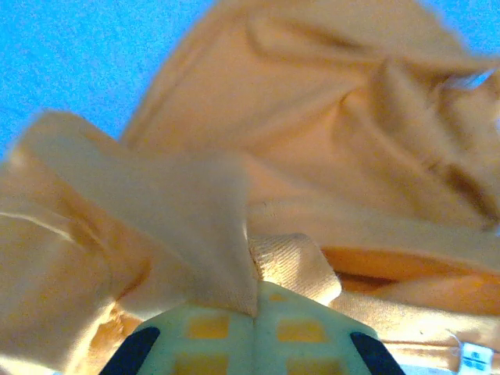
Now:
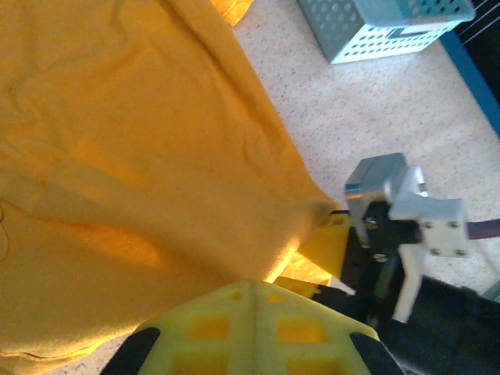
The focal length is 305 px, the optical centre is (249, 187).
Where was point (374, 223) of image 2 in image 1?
moved
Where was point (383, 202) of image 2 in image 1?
moved
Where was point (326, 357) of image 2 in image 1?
on the gripper
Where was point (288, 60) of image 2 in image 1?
out of view
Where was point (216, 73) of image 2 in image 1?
[447, 133]
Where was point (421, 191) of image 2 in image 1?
moved
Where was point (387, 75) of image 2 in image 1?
out of view
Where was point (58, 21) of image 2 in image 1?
[303, 30]
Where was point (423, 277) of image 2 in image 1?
out of view
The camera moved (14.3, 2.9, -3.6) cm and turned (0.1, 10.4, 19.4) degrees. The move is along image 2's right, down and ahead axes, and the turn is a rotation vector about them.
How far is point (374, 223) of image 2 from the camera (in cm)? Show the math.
Same point in image 1: it moved, so can't triangulate
Depth: about 14.9 cm
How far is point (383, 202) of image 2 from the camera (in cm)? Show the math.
Same point in image 1: it moved, so can't triangulate
Depth: about 14.7 cm
